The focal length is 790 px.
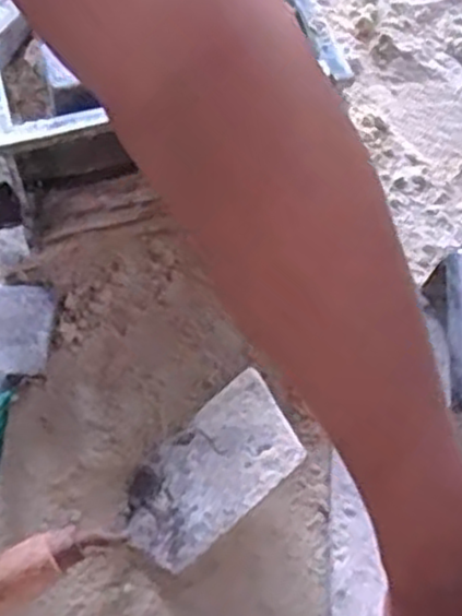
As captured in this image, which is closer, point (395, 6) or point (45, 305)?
point (45, 305)

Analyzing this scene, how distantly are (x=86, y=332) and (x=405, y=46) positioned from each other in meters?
0.369

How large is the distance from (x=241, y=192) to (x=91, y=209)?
31.7 centimetres

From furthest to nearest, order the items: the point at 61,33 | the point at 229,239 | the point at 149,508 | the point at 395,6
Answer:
the point at 395,6, the point at 149,508, the point at 229,239, the point at 61,33

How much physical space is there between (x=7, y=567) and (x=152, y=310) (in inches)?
7.16

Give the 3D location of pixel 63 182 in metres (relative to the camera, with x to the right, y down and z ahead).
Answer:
(-0.107, -0.082, 0.515)

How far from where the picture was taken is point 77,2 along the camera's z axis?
0.221 meters

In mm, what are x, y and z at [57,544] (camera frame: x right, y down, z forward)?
(-94, 126, 467)

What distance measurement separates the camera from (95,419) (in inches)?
20.94

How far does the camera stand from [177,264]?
1.877ft

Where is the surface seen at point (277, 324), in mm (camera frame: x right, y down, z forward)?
(18, 5, 302)

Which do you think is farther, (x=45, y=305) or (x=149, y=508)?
(x=45, y=305)

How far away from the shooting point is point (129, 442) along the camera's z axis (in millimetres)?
526

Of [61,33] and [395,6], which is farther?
[395,6]

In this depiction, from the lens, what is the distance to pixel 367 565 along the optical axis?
1.605 ft

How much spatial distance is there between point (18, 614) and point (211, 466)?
5.37 inches

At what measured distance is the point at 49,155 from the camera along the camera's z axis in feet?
1.655

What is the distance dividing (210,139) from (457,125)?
17.72 inches

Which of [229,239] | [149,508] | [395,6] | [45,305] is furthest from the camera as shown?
[395,6]

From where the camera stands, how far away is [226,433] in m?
0.485

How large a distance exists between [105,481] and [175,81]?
0.335m

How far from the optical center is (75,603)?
49.6 cm

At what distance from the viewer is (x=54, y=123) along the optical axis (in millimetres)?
463
